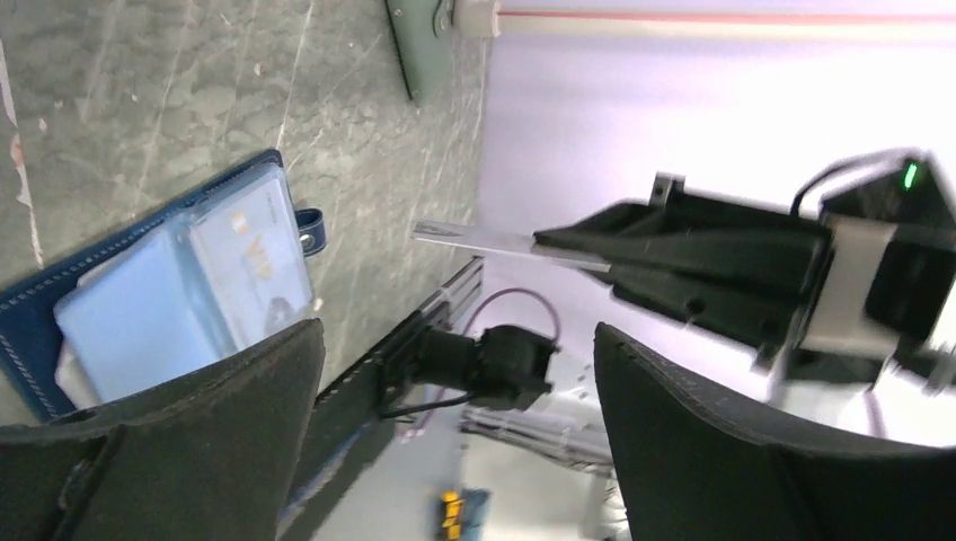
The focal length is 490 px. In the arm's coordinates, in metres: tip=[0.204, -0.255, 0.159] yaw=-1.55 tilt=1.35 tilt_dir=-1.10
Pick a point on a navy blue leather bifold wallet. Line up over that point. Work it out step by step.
Navy blue leather bifold wallet: pixel (31, 337)
Where the gripper would land: (109, 278)
Gap right in the image: about -0.025 m
Gap up in the image: about -0.011 m
Image right, in the arm's axes = (cos(yaw), sin(yaw)) = (cos(-1.55), sin(-1.55)) = (0.021, -1.000)
Image up, in the arm's axes = (-sin(yaw), cos(yaw)) = (1.000, 0.021)
Move = gap right * image right + gap up * image up = -0.025 * (0.021, -1.000) + (-0.011) * (1.000, 0.021) = (-0.012, 0.025) m
Target = tip + move = (0.204, -0.255) + (-0.012, 0.025) = (0.192, -0.230) m
Distance to move = sqrt((-0.012)^2 + 0.025^2) = 0.028 m
Lined up already (within 0.02 m)? 0.028 >= 0.02, so no
